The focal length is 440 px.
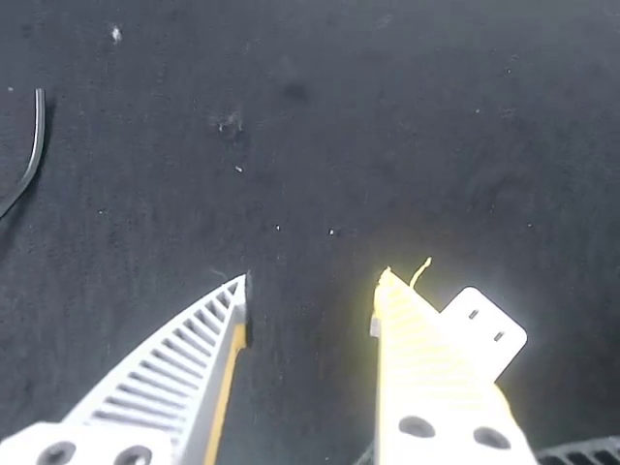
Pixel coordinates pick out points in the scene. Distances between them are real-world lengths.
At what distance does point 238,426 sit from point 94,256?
0.11 metres

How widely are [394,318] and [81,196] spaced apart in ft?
0.66

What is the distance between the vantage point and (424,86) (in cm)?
28.3

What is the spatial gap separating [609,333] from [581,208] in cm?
6.8

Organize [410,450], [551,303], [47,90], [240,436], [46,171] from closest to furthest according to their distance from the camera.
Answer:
[410,450] → [240,436] → [551,303] → [46,171] → [47,90]

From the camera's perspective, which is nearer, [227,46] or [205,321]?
[205,321]

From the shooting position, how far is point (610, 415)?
17.4 cm

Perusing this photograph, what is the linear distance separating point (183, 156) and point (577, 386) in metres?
0.22

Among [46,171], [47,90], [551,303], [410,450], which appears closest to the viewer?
[410,450]

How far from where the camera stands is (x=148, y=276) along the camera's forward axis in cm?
21.2

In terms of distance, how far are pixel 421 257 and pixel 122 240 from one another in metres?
0.15

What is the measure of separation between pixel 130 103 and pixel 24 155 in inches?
2.70

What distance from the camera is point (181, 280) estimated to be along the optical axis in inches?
8.30

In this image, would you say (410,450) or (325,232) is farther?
(325,232)

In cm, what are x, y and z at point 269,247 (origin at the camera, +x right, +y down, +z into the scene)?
(-1.5, 1.1, 22.0)

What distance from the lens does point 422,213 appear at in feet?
0.75

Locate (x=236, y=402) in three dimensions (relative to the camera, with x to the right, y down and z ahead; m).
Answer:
(-0.025, 0.071, 0.179)

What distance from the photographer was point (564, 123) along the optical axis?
262 mm

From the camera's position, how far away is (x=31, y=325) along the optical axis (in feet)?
0.66

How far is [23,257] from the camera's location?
220mm

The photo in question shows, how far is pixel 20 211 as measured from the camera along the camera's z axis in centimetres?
23.6

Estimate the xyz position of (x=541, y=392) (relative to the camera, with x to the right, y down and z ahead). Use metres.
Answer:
(0.098, 0.068, 0.179)
